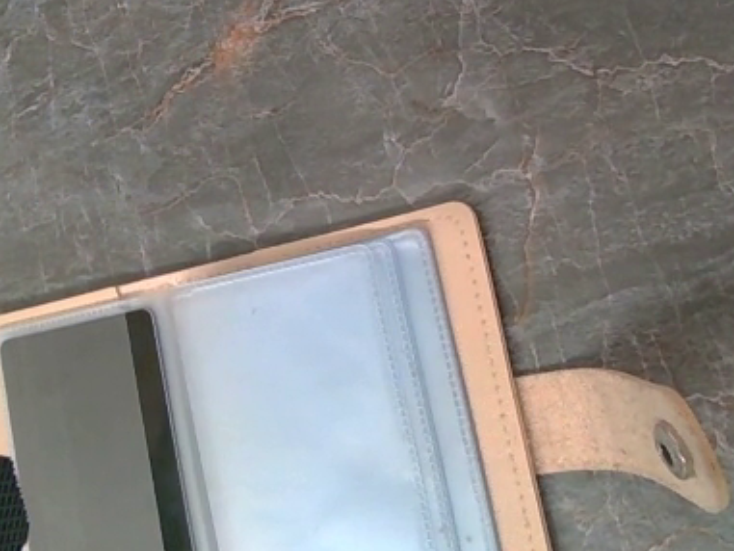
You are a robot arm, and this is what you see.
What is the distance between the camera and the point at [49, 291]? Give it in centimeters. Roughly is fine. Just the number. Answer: 22
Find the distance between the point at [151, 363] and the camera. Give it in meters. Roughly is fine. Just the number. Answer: 0.20
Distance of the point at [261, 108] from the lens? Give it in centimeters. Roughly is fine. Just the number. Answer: 19
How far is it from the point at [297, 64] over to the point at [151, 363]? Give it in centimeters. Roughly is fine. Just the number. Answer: 9
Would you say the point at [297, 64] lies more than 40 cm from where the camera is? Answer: Nope.
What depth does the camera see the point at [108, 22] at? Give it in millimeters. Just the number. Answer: 210
